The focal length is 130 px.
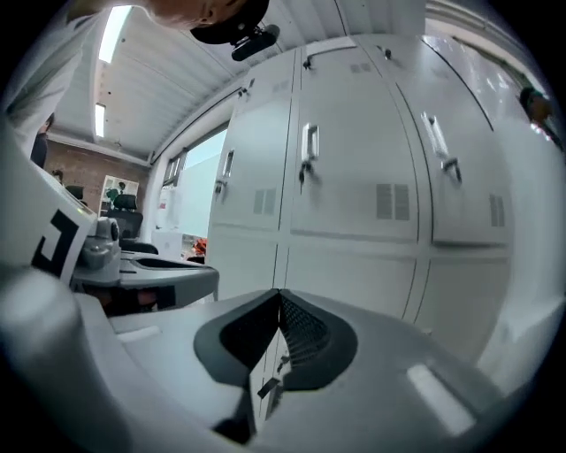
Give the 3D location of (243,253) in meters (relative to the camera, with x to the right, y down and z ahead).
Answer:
(-0.103, 0.079, 0.345)

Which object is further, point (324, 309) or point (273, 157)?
point (273, 157)

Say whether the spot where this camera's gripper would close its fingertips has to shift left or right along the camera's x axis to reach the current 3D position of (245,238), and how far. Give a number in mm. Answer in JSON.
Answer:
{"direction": "left", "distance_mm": 90}

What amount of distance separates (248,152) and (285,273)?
0.35m

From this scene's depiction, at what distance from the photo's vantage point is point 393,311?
0.584ft

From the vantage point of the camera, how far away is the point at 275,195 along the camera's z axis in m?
0.31

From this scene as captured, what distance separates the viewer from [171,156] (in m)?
2.54

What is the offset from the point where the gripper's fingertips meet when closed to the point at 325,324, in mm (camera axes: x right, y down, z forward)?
(30, 0, -47)

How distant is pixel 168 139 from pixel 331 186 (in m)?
3.51

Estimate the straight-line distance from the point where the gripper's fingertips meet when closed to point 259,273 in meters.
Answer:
0.23

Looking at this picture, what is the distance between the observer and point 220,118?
159.9 centimetres

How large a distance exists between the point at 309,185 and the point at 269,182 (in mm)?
106

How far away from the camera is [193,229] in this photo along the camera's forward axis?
1800 millimetres

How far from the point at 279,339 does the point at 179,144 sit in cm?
343.0

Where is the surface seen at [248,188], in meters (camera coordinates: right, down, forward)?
(-0.091, -0.096, 0.353)

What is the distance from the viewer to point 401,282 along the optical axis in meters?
0.18

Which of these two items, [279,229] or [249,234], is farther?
[249,234]

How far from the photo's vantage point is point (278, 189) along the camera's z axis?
1.016 ft

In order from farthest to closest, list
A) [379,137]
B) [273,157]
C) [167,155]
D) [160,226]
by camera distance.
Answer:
[167,155]
[160,226]
[273,157]
[379,137]

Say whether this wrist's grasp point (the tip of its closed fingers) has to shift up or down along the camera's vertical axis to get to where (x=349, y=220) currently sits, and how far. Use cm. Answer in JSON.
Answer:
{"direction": "up", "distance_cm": 5.9}

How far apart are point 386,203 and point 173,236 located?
155.9cm

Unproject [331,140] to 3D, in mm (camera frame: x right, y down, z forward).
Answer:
(108, -184, 257)

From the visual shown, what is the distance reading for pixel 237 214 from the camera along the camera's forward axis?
1.199 ft

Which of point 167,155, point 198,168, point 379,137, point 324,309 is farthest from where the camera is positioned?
point 167,155

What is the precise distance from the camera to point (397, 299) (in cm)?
17.8

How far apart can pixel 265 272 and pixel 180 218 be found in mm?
1388

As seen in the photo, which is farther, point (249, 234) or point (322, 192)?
point (249, 234)
